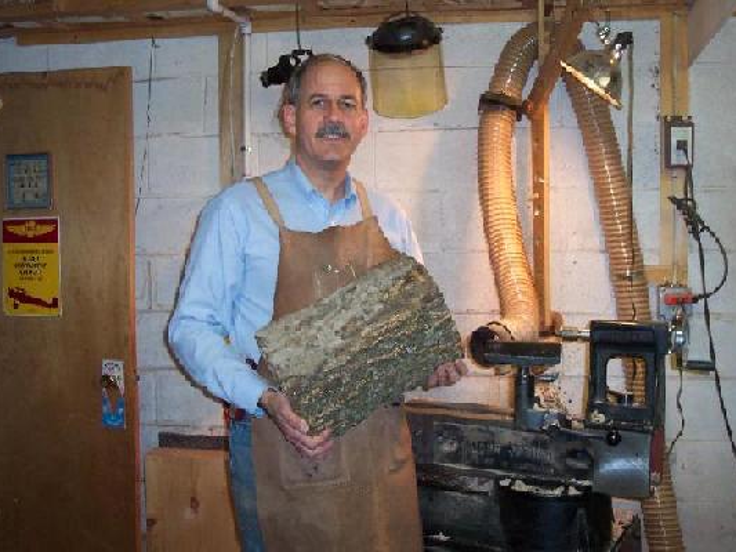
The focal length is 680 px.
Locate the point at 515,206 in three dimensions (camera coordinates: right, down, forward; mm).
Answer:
(530, -250, 2422)

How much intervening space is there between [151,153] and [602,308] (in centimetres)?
191

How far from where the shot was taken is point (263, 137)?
2714 millimetres

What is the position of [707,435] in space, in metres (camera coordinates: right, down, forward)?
(1.27, 0.60, 2.51)

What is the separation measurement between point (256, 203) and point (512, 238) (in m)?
1.02

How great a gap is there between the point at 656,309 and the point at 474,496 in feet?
3.75

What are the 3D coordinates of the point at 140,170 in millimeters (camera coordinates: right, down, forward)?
(-943, -438, 2835)

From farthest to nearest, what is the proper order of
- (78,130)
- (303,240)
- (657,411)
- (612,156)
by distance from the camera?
1. (78,130)
2. (612,156)
3. (303,240)
4. (657,411)

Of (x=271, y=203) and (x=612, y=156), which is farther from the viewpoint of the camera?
(x=612, y=156)

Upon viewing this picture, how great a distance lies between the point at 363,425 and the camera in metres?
1.67

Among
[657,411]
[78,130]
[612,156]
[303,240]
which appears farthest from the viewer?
[78,130]

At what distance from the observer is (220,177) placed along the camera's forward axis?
2.74 metres

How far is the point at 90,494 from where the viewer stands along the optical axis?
2821 millimetres

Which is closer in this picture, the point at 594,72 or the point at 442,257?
the point at 594,72

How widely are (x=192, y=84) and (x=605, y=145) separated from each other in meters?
1.64

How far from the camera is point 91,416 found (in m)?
2.80

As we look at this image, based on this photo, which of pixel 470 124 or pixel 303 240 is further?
pixel 470 124

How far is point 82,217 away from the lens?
9.20 feet

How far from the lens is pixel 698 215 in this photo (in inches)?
96.3

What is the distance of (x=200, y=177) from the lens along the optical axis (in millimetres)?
2784

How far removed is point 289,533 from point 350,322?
1.82ft

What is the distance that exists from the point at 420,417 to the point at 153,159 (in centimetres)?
161

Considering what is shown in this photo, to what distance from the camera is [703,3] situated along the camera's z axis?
231 centimetres
